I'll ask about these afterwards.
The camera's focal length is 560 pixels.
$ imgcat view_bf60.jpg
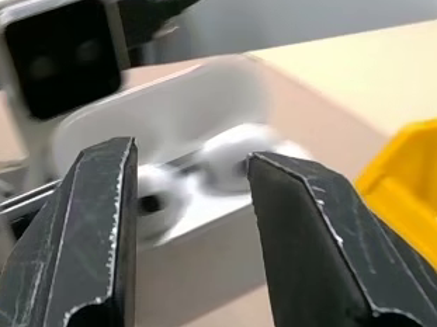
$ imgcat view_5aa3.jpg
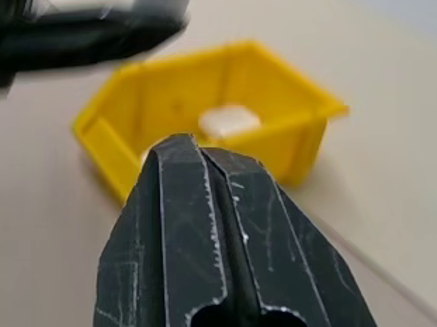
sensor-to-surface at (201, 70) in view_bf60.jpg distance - 7.9 inches
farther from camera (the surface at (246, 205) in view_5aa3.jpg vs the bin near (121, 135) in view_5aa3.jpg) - The bin near (121, 135) in view_5aa3.jpg
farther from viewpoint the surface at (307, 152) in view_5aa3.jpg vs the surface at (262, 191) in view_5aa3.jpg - The surface at (307, 152) in view_5aa3.jpg
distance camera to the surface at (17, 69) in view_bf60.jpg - 7.3 inches
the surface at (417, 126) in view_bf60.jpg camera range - 15.7 inches
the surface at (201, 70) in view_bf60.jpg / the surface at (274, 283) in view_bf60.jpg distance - 5.0 inches
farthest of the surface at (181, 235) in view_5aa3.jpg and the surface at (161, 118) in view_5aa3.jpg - The surface at (161, 118) in view_5aa3.jpg
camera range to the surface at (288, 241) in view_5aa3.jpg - 2.7 inches
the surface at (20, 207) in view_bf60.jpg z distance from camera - 9.9 inches
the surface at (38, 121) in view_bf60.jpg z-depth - 7.8 inches
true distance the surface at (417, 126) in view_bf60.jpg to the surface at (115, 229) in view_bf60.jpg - 14.4 inches
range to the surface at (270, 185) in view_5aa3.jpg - 3.0 inches
